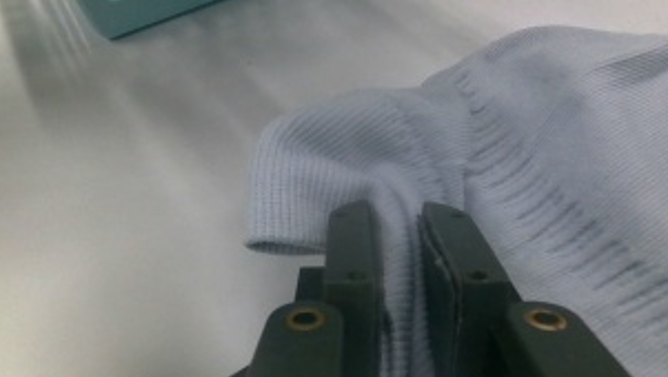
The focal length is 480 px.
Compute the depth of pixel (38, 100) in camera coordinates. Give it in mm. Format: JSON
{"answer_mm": 209}

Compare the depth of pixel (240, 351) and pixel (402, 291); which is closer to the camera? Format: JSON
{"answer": "pixel (402, 291)"}

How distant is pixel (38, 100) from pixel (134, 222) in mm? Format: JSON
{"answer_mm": 88}

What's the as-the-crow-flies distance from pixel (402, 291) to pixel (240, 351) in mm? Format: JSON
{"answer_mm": 59}

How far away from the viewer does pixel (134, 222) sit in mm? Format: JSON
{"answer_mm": 163}

